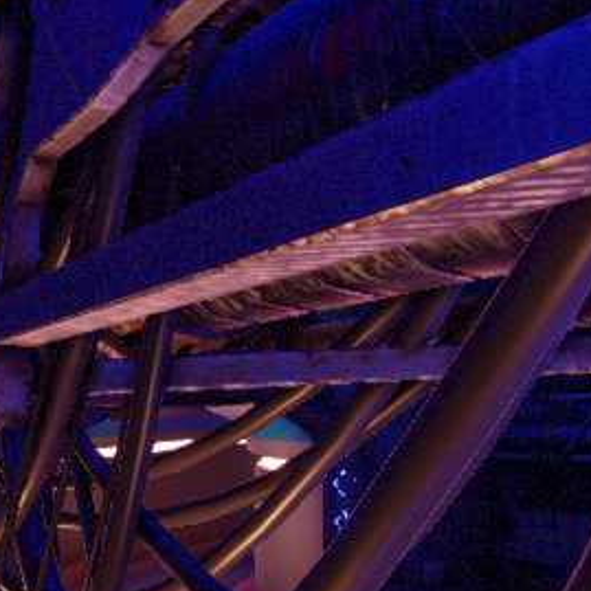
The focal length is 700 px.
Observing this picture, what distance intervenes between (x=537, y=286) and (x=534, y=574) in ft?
94.0

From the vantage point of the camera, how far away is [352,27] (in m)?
2.08

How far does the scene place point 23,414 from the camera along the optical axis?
10.6 feet

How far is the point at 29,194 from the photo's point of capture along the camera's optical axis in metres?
3.31

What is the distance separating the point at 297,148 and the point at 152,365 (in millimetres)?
1209

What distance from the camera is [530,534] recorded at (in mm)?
27204

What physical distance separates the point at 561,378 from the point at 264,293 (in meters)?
28.4

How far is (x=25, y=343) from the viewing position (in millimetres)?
3174

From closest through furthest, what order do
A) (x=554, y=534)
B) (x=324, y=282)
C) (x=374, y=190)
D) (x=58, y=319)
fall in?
(x=374, y=190) → (x=58, y=319) → (x=324, y=282) → (x=554, y=534)

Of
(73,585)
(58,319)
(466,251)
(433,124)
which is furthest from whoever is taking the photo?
(73,585)

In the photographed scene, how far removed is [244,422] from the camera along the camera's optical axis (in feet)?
13.6

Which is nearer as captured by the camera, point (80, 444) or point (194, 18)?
point (194, 18)

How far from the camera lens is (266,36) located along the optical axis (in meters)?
2.60

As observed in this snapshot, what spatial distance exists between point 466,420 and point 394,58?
1047 millimetres

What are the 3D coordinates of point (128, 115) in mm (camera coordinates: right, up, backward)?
(-686, 761, -2896)

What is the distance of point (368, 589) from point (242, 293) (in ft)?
4.43

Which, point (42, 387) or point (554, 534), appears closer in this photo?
point (42, 387)

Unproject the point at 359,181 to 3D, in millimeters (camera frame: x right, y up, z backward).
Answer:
(119, 212, -1256)

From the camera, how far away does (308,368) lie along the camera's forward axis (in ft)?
9.98

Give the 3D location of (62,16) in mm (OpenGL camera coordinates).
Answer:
(-1045, 1266, -3082)

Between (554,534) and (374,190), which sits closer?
(374,190)

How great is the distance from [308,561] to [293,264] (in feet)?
109

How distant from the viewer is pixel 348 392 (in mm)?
26659
